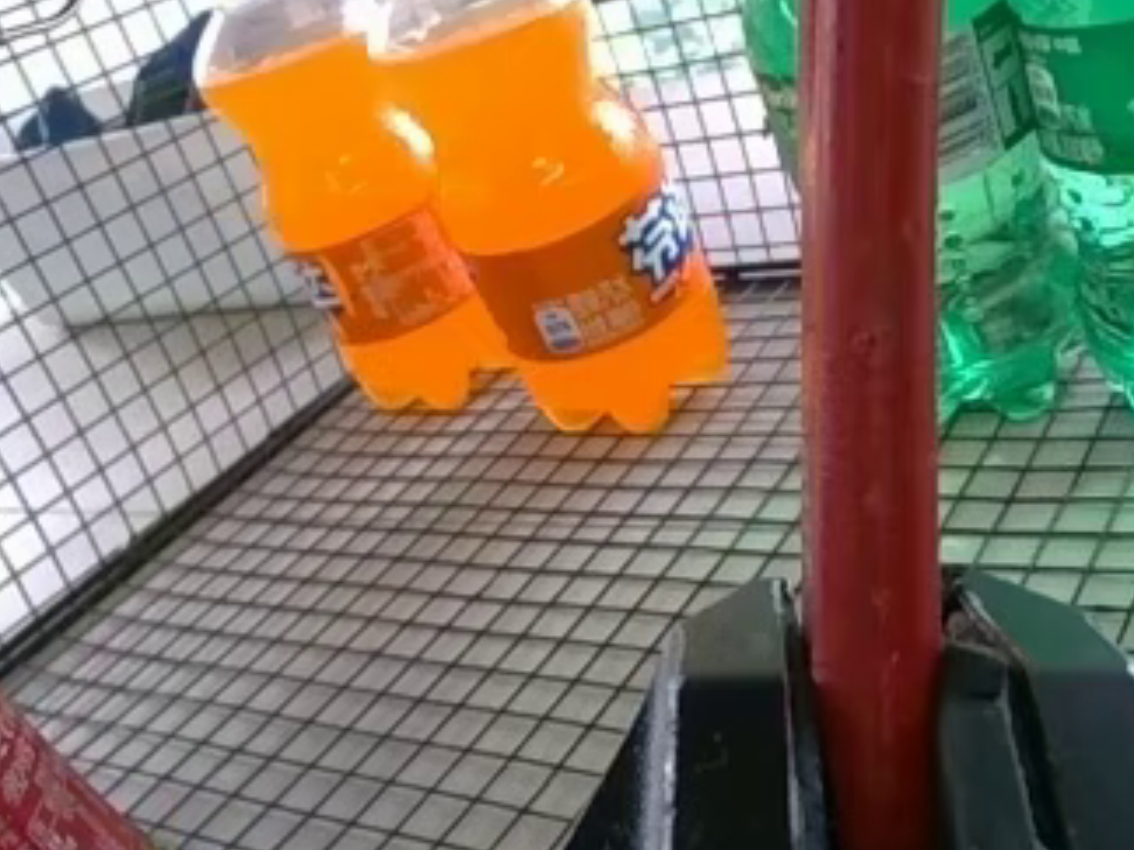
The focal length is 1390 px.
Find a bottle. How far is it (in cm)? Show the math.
Location: (565, 222)
Endpoints: (441, 177), (619, 95)
Size in the image = √((619 - 441)² + (177 - 95)²) = 196 px
True size ≈ 5.1 cm
Depth = focal length · true size / size in the image = 1390 · 5.1 / 196 = 36.2 cm
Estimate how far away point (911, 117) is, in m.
0.074
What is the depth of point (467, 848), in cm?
26.7
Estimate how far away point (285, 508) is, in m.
0.430
